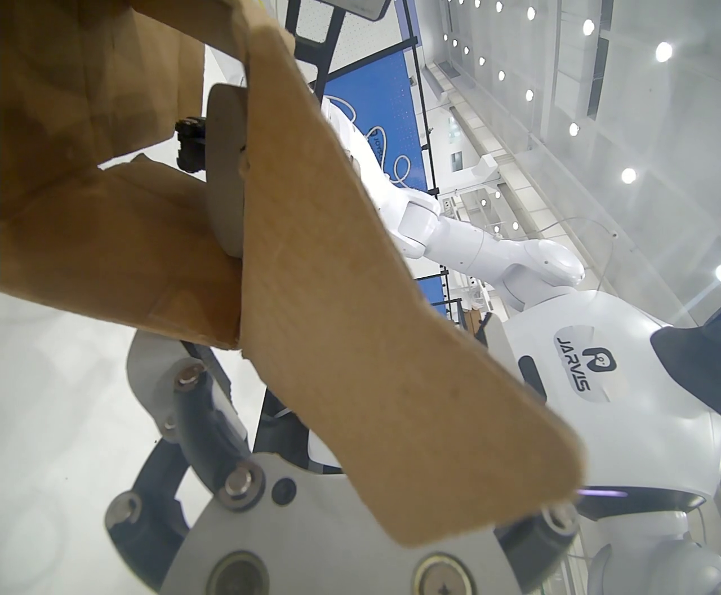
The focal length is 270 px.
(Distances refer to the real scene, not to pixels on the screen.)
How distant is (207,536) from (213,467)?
0.016 m

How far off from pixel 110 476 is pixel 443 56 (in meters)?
8.128

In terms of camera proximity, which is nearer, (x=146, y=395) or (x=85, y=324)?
(x=146, y=395)

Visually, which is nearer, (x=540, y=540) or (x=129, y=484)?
(x=540, y=540)

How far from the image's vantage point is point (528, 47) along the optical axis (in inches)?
152.35

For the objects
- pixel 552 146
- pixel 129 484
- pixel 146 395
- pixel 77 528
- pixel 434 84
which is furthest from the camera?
pixel 434 84

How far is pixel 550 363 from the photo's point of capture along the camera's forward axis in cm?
33.6

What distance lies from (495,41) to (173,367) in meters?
7.015

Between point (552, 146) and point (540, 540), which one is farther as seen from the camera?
point (552, 146)

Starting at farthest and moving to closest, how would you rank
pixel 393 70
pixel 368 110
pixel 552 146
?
pixel 552 146, pixel 368 110, pixel 393 70

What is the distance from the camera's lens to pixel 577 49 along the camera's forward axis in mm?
3163

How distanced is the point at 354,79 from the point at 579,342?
289.3 centimetres

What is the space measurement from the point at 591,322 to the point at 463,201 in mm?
6249

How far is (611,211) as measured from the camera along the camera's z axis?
11.714ft

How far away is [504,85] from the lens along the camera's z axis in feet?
15.422

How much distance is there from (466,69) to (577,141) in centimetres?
329.2

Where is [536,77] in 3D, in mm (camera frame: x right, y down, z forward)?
(3066, -3585, 3982)

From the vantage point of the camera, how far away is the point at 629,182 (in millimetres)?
3177

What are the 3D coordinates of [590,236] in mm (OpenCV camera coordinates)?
(3799, -1017, 3969)

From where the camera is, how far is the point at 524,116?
4.588m

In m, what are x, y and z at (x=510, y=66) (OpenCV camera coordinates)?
(2.910, -4.130, 4.393)

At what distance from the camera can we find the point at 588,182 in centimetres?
382.0

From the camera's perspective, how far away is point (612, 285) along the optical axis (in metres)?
3.754
